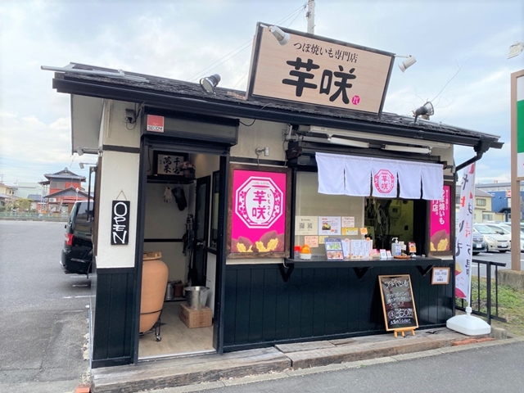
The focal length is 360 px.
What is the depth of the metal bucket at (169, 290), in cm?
722.7
